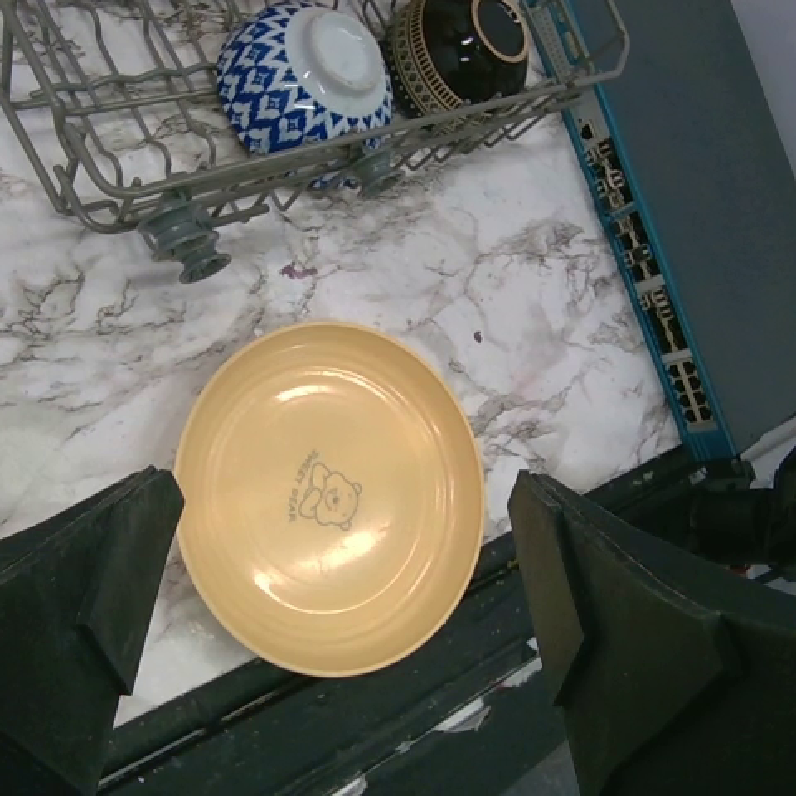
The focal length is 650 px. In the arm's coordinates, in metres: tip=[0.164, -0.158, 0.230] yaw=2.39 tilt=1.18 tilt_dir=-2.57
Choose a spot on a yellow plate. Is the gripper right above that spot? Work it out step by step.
Yellow plate: pixel (329, 473)
Going straight down, the gripper lands at: (139, 528)
Offset right in the picture ~ 0.107 m
Offset up in the picture ~ 0.036 m
Picture right, in the arm's axes = (cos(yaw), sin(yaw)) = (cos(2.39), sin(2.39)) = (-0.731, 0.683)
Picture up, in the arm's axes = (-sin(yaw), cos(yaw)) = (-0.683, -0.731)
Move = offset right * picture right + offset up * picture up = 0.107 * (-0.731, 0.683) + 0.036 * (-0.683, -0.731) = (-0.103, 0.047) m
Target = tip + move = (0.164, -0.158) + (-0.103, 0.047) = (0.061, -0.111) m
Distance to move = sqrt((-0.103)**2 + 0.047**2) = 0.113 m
Lined up (within 0.02 m)? 0.113 >= 0.02, so no
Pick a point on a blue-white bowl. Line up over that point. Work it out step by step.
Blue-white bowl: pixel (304, 78)
Going straight down, the gripper lands at: (139, 528)
Offset right in the picture ~ 0.057 m
Offset up in the picture ~ 0.250 m
Picture right, in the arm's axes = (cos(yaw), sin(yaw)) = (cos(2.39), sin(2.39)) = (-0.731, 0.683)
Picture up, in the arm's axes = (-sin(yaw), cos(yaw)) = (-0.683, -0.731)
Move = offset right * picture right + offset up * picture up = 0.057 * (-0.731, 0.683) + 0.250 * (-0.683, -0.731) = (-0.212, -0.144) m
Target = tip + move = (0.164, -0.158) + (-0.212, -0.144) = (-0.048, -0.302) m
Distance to move = sqrt((-0.212)**2 + (-0.144)**2) = 0.256 m
Lined up before moving (within 0.02 m)? 0.256 >= 0.02, so no
